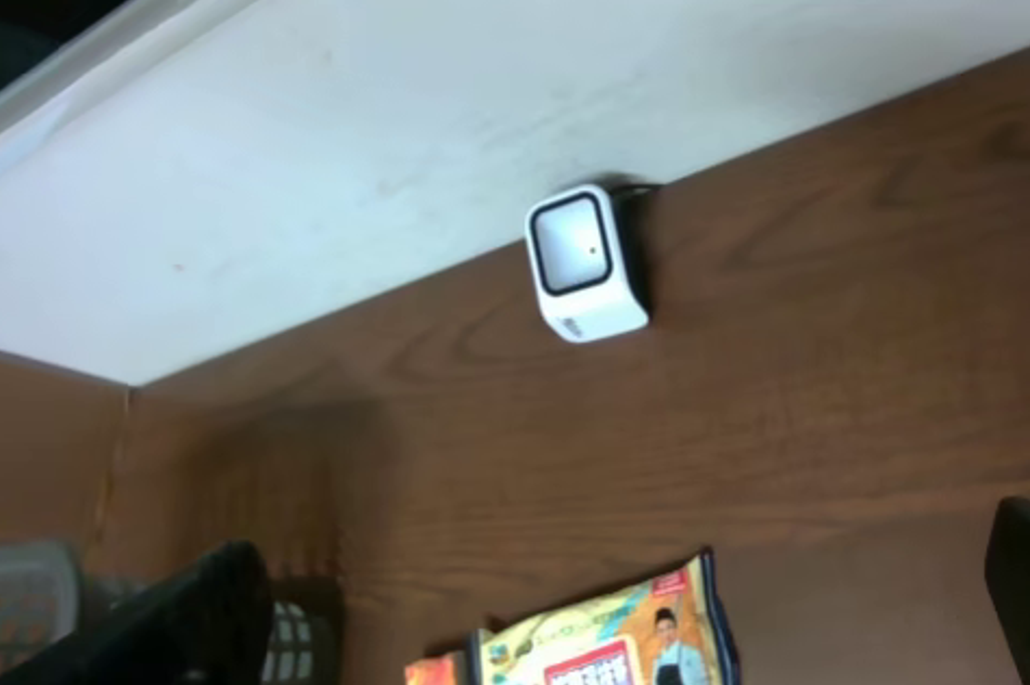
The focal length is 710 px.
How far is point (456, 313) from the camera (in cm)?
77.2
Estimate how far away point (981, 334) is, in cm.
52.2
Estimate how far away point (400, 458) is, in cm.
73.5
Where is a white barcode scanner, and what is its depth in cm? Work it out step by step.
Location: (586, 300)
Opposite edges: (557, 195), (602, 338)
Span in the image = √((602 − 557)² + (338 − 195)²) = 150 px
Physical span ≈ 13.7 cm
Depth = focal length × physical span ÷ span in the image = 710 × 13.7 ÷ 150 = 64.8 cm
